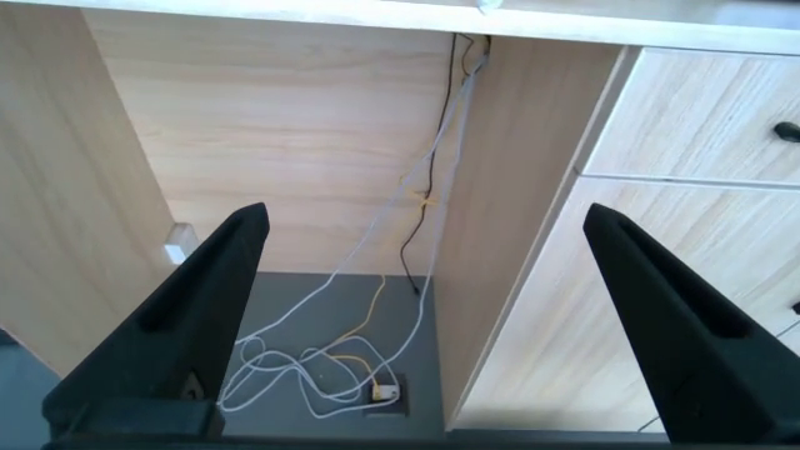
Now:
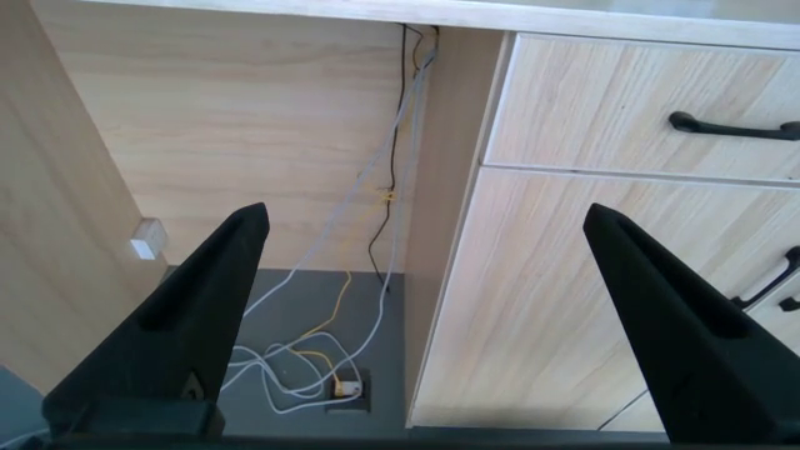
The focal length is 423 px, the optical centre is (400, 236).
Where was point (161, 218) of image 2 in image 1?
[194, 223]
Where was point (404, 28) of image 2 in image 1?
[455, 35]
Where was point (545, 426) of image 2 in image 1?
[587, 428]
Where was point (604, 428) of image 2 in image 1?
[644, 429]
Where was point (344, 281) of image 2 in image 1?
[378, 285]
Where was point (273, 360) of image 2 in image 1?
[309, 365]
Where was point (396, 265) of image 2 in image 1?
[432, 269]
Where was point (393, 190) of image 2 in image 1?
[430, 194]
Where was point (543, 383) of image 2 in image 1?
[593, 385]
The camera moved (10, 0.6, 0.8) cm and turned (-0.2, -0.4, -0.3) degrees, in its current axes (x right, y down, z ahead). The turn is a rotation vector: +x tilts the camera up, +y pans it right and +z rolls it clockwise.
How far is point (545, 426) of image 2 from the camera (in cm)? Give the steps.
Match in image 1: (587, 428)
Lens distortion: small
Without the rotation = (587, 428) rotated by (0.2, 0.4, 0.3) degrees = (589, 428)
Parallax in x = 589 − 545 = 44 px
Pixels from centre = 589 − 400 = 189 px
Depth = (focal length × move right − pixels from centre × move ahead) ÷ parallax = (423 × 10 − 189 × 0.8) ÷ 44 = (4230 − 151.2) ÷ 44 = 4078.8 ÷ 44 = 92.7 cm
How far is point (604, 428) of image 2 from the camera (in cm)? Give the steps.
Match in image 1: (644, 429)
Lens distortion: small
Without the rotation = (644, 429) rotated by (0.2, 0.4, 0.3) degrees = (647, 429)
Parallax in x = 647 − 604 = 43 px
Pixels from centre = 647 − 400 = 247 px
Depth = (focal length × move right − pixels from centre × move ahead) ÷ parallax = (423 × 10 − 247 × 0.8) ÷ 43 = (4230 − 197.6) ÷ 43 = 4032.4 ÷ 43 = 93.8 cm
